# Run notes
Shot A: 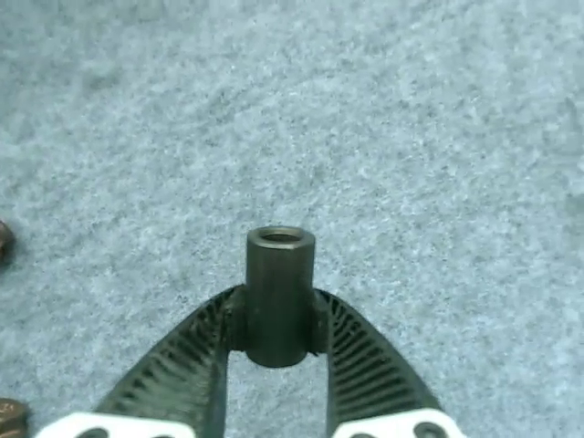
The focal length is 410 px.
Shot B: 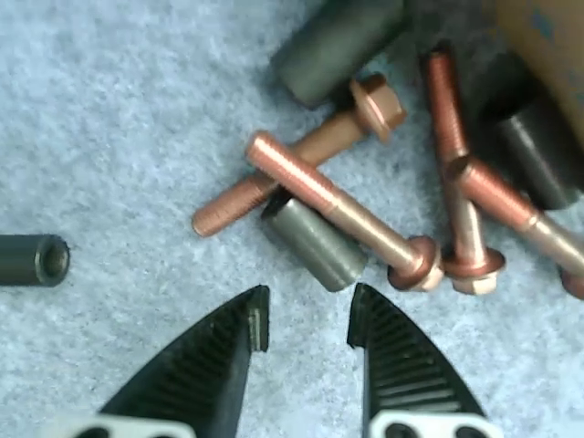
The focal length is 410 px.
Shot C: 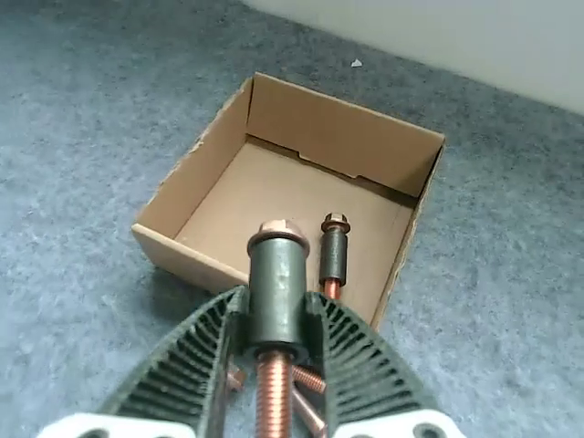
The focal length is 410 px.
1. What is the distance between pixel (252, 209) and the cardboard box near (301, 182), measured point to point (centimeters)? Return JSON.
{"value_cm": 4.5}
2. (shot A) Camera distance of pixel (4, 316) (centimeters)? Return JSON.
{"value_cm": 16.5}
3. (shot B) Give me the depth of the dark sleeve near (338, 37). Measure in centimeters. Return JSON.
{"value_cm": 10.2}
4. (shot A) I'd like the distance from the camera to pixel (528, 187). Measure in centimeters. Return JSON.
{"value_cm": 16.2}
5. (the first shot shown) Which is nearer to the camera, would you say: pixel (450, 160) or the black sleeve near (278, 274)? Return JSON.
{"value": "black sleeve near (278, 274)"}
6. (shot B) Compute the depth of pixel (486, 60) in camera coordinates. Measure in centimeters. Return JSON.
{"value_cm": 11.6}
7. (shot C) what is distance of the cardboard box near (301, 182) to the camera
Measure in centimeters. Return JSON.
{"value_cm": 32.1}
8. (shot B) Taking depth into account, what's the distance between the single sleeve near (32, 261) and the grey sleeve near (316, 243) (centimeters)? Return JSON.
{"value_cm": 8.9}
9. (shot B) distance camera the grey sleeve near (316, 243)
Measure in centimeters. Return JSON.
{"value_cm": 12.3}
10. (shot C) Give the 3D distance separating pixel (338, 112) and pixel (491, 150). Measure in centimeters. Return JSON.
{"value_cm": 14.4}
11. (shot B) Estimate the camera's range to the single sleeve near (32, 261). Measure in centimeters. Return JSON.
{"value_cm": 12.9}
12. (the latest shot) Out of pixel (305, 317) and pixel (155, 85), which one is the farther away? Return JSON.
{"value": "pixel (155, 85)"}
